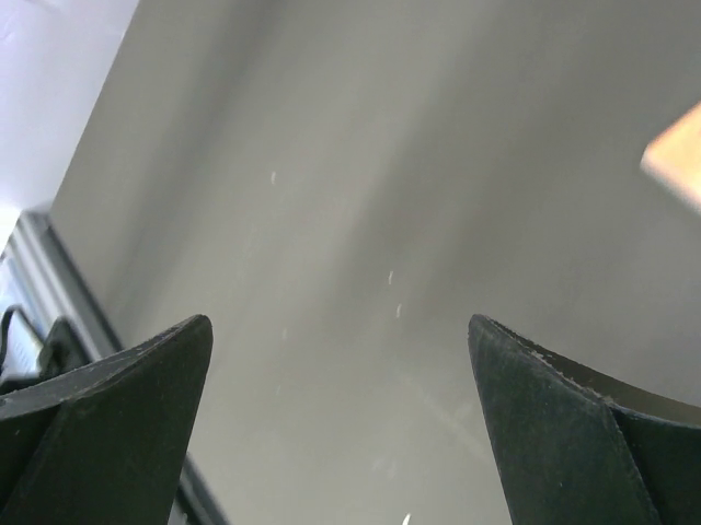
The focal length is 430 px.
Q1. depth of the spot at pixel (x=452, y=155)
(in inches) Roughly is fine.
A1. About 10 inches from the camera.

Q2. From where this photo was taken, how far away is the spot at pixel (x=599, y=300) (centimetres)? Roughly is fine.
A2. That's 20 centimetres.

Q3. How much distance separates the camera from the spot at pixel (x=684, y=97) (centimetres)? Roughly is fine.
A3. 19 centimetres.

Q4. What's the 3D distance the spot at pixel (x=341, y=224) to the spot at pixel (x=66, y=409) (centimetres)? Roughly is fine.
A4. Around 23 centimetres, point to point.

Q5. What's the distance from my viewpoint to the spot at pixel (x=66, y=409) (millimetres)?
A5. It's about 72 millimetres away.

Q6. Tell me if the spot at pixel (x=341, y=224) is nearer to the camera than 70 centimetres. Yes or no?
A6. Yes

